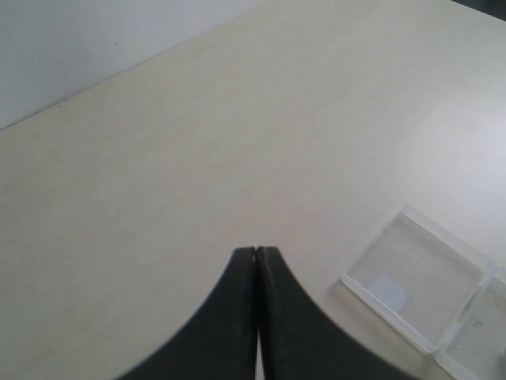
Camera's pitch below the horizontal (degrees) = 52°
